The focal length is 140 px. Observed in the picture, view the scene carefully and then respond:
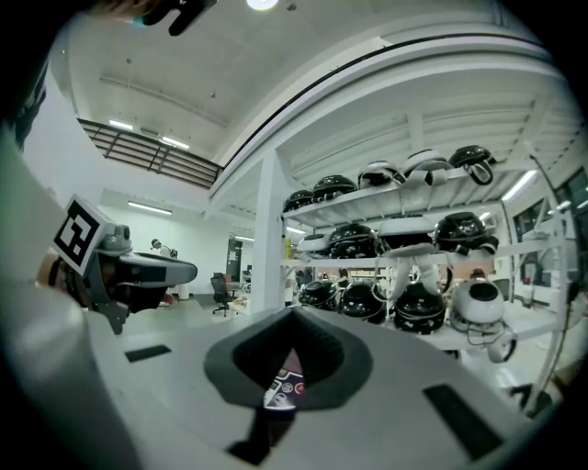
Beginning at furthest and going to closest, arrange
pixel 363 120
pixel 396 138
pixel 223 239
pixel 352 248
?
pixel 223 239 > pixel 396 138 > pixel 363 120 > pixel 352 248

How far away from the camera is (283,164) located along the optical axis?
1428 mm

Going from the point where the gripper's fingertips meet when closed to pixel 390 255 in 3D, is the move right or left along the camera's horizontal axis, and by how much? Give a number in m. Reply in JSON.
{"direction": "right", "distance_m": 0.487}

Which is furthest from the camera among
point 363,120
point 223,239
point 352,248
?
point 223,239

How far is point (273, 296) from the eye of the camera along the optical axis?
1118mm

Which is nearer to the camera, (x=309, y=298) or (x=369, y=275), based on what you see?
(x=309, y=298)

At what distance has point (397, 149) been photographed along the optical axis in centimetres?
141.0

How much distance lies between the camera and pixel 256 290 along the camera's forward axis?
1.148 meters

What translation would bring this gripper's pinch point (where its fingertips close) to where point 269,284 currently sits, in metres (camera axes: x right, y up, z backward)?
(-0.198, -0.344, -1.008)

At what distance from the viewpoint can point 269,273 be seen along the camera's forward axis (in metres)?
1.131

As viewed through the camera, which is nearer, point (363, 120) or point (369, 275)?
point (363, 120)

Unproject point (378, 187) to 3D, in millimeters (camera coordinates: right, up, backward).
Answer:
(493, 286, -711)

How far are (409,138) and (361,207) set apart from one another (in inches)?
52.54

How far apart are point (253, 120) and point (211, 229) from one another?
11.278 feet

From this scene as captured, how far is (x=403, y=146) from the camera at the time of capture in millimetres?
1337

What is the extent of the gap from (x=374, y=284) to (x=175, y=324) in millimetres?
2719

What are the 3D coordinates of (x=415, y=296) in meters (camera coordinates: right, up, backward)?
(0.648, -0.317, -0.566)

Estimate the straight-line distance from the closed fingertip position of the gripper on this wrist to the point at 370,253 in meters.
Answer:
0.827

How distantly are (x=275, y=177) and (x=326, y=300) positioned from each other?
1226 mm

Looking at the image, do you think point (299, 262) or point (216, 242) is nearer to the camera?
point (299, 262)

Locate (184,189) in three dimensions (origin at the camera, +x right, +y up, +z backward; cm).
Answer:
(-259.7, 111.4, -268.3)

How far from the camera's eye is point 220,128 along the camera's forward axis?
363.6 centimetres

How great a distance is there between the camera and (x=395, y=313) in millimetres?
692

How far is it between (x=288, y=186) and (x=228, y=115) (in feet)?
13.596

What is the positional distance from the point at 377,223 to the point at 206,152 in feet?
20.537

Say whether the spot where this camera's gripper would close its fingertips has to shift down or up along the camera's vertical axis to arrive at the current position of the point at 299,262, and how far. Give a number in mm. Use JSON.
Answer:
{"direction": "down", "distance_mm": 144}

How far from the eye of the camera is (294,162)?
1931 millimetres
